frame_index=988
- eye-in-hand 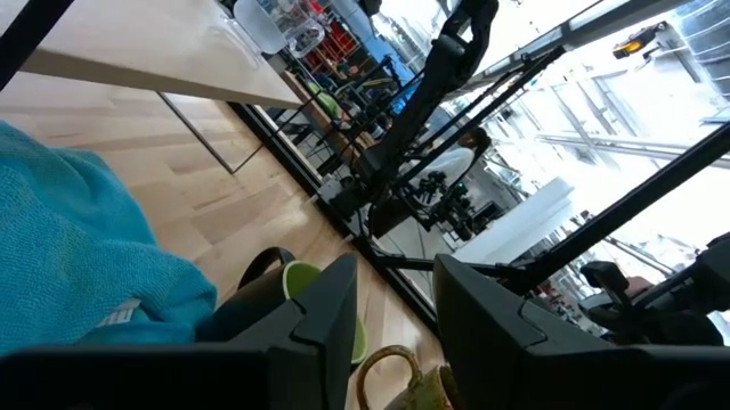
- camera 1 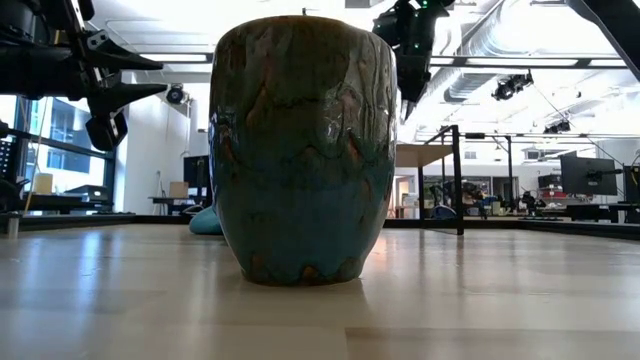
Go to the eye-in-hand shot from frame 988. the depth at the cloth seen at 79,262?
21.6 cm
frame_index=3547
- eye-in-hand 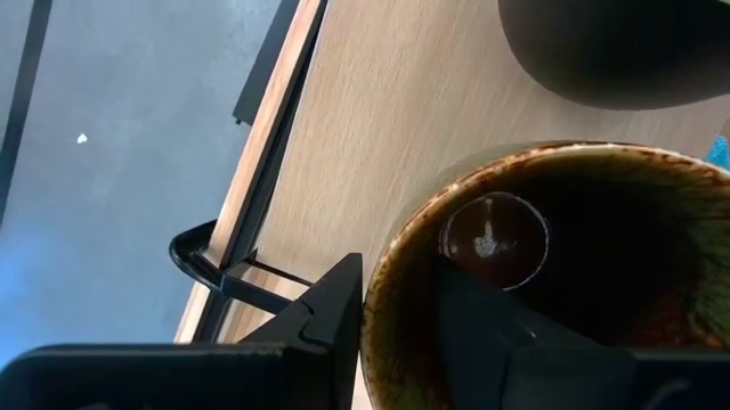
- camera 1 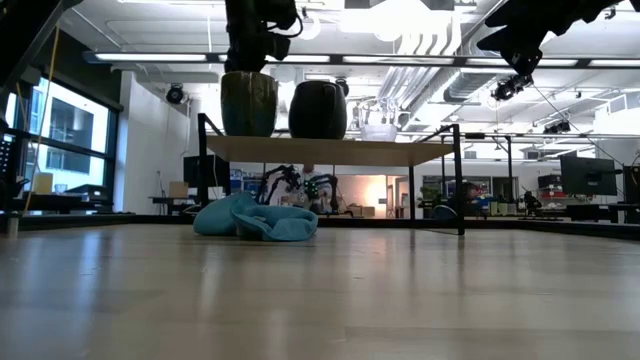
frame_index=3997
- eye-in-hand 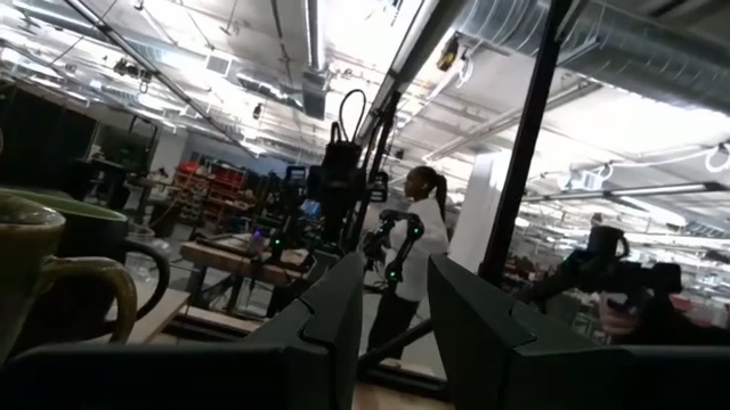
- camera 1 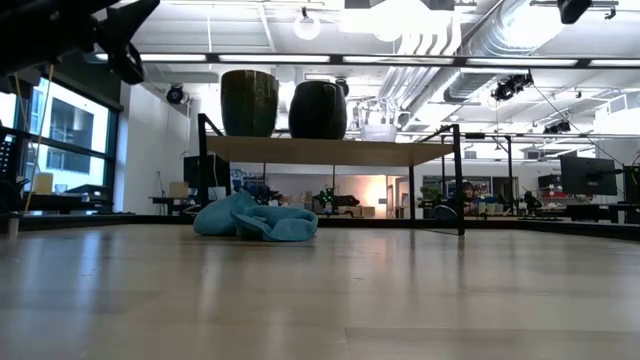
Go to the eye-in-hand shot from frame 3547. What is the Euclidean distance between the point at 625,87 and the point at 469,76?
7.6 cm
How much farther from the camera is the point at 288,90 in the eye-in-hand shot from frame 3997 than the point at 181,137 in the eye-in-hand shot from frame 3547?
431.4 cm
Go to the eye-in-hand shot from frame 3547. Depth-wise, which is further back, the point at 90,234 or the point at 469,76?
The point at 90,234
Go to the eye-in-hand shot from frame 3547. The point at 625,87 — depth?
12.5 cm
